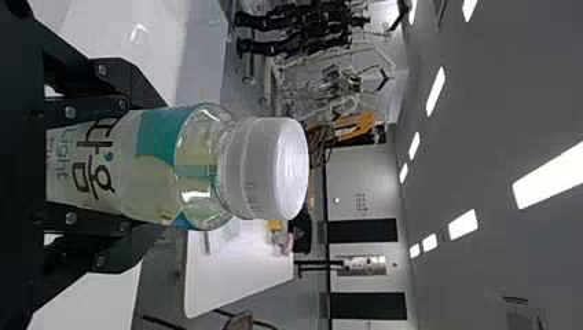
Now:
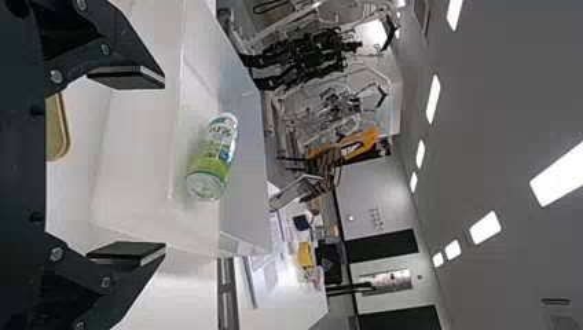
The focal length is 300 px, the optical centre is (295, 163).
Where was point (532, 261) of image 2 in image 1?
[501, 261]
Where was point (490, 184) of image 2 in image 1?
[475, 183]
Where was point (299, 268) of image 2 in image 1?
[266, 230]
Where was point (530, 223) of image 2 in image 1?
[506, 224]
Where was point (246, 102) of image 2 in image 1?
[213, 33]
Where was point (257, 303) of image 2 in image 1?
[211, 250]
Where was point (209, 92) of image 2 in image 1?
[174, 16]
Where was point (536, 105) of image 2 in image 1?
[534, 108]
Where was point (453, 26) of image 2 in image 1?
[466, 18]
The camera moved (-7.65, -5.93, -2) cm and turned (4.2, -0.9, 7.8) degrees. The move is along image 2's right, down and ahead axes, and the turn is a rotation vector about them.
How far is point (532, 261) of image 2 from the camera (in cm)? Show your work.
Match in image 1: (501, 261)
Lens distortion: small
With the camera's turn undone = (501, 261) rotated by (-4.2, 0.9, -7.8) degrees = (526, 257)
Parallax in x = 526 − 532 = -6 px, too small to triangulate
Estimated depth ≈ 321.6 cm
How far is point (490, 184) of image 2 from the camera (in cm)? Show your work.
Match in image 1: (475, 183)
Lens distortion: small
With the camera's turn undone = (475, 183) rotated by (-4.2, 0.9, -7.8) degrees = (485, 180)
Parallax in x = 485 − 490 = -5 px, too small to triangulate
Estimated depth ≈ 385.2 cm
